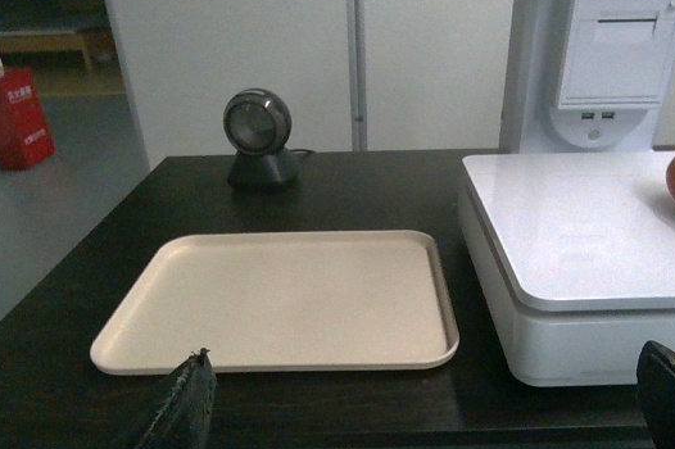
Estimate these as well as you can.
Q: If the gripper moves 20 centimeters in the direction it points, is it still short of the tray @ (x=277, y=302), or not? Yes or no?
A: yes
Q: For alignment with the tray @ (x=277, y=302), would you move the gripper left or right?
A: left
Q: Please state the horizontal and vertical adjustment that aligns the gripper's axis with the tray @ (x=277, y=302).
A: left by 10.2 centimeters; down by 21.5 centimeters
